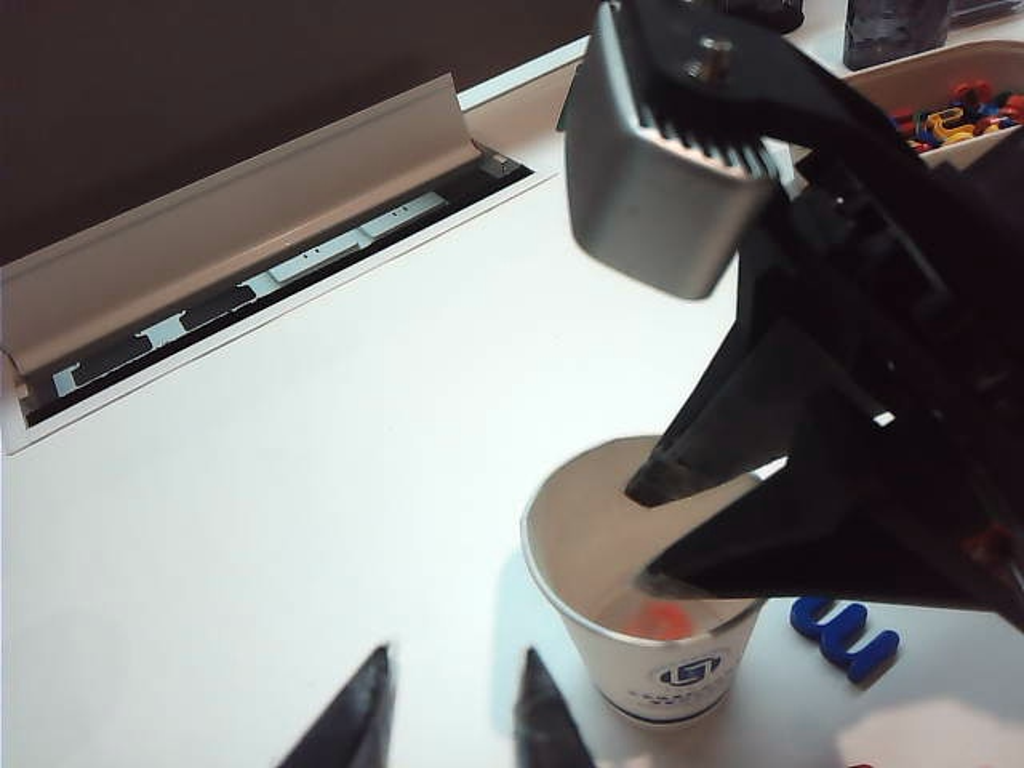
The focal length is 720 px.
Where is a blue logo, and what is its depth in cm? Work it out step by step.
Pixel: (688, 672)
Opposite edges: (660, 681), (717, 666)
Size in the image = √((717 - 660)² + (681 - 666)²) = 59 px
Physical size ≈ 1.7 cm
Distance = focal length · physical size / size in the image = 720 · 1.7 / 59 = 20.7 cm
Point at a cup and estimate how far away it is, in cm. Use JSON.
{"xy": [588, 536], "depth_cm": 25.1}
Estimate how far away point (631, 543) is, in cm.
26.4
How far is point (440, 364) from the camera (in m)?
0.408
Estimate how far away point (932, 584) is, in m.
0.151
